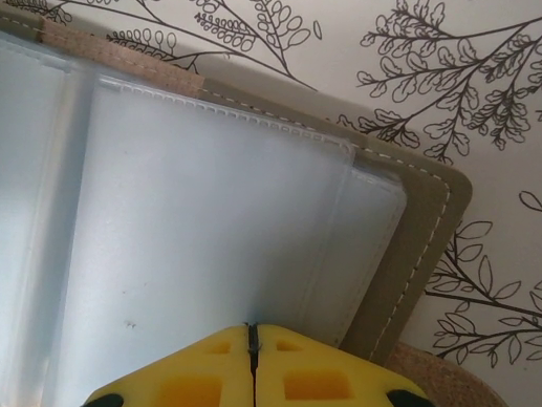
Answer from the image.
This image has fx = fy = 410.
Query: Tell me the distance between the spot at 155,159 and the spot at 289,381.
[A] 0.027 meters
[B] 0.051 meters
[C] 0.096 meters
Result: B
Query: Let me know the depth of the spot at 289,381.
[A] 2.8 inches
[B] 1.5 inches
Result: A
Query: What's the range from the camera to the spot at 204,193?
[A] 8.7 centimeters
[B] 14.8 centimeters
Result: A
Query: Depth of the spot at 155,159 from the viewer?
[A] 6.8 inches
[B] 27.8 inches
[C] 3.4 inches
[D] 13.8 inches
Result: C
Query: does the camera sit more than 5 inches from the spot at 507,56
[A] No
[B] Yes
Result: A
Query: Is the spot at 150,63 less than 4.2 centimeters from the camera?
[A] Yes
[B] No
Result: B
